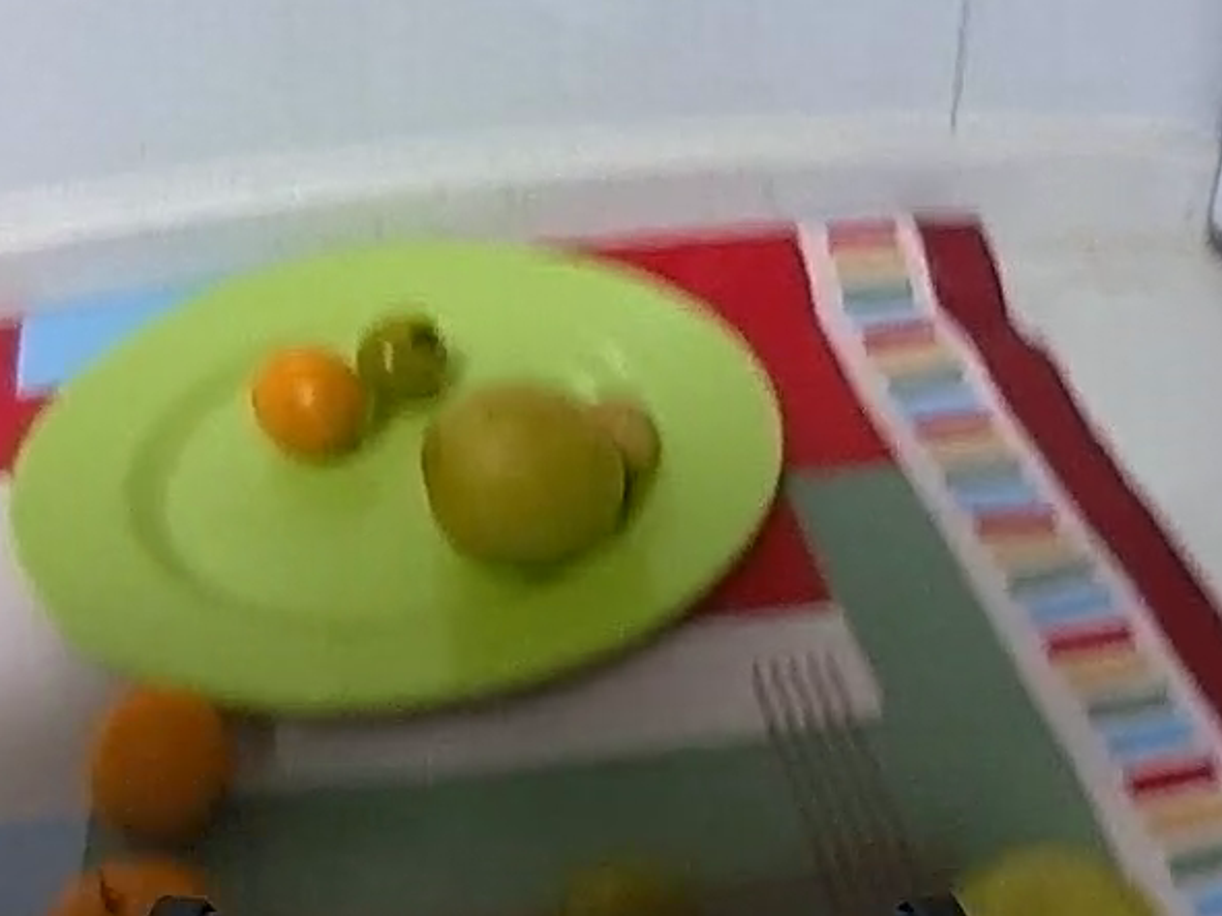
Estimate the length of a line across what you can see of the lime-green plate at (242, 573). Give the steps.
Actual size ~ 21.6 cm
Opposite edges: (11, 529), (780, 428)
Size in the image = sqrt((780 - 11)**2 + (529 - 428)**2) = 776 px
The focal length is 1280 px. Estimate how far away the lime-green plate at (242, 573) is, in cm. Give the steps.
Depth = focal length * actual size / size in the image = 1280 * 21.6 / 776 = 35.6 cm
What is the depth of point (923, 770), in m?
0.281
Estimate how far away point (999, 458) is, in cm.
37.1
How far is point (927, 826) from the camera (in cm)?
26.9
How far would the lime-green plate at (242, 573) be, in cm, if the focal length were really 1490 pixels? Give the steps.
Depth = focal length * actual size / size in the image = 1490 * 21.6 / 776 = 41.5 cm
